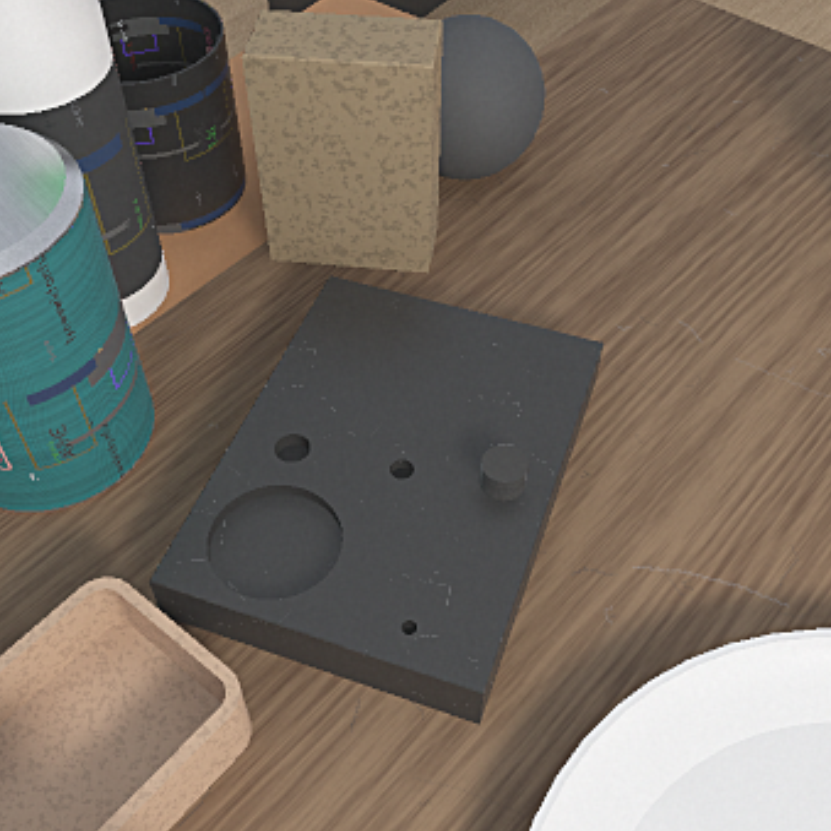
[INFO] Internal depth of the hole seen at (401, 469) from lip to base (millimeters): 5mm
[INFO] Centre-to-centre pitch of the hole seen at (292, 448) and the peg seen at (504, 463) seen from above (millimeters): 71mm
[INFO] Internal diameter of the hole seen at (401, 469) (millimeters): 8mm
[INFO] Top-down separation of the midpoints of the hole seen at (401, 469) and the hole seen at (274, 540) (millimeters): 48mm
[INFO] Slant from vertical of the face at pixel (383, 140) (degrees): 0 deg
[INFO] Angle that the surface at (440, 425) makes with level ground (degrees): 0 deg
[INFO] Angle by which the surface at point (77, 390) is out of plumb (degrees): 0 deg
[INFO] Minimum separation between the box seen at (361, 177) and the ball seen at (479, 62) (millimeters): 11mm
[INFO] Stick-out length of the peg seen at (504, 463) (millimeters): 10mm
